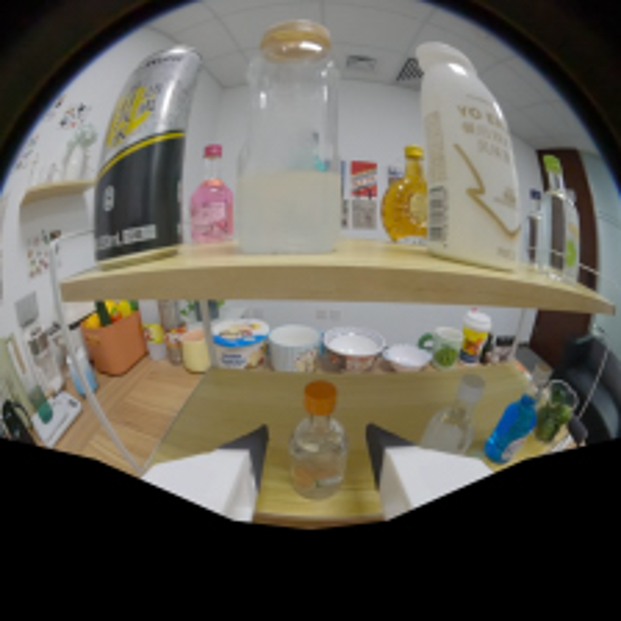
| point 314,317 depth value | 202.8 centimeters. |
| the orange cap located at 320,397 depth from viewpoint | 11.9 centimeters. |
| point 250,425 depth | 21.6 centimeters. |
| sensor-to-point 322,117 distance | 7.1 centimeters. |
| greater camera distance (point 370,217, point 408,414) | Point 370,217. |
